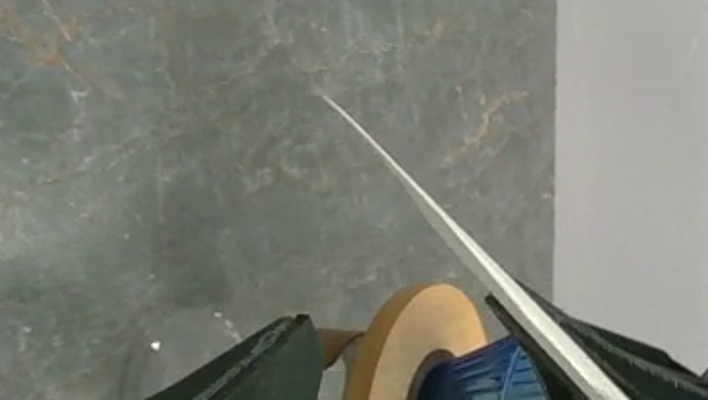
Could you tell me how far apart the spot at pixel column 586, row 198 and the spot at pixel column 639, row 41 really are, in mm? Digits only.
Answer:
185
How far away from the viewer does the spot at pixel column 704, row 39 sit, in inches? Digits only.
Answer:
35.2
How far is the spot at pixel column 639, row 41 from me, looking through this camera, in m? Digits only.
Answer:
0.934
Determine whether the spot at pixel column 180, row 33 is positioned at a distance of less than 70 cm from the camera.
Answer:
yes
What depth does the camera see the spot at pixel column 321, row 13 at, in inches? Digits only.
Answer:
22.7
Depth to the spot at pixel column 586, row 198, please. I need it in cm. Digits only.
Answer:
96.9
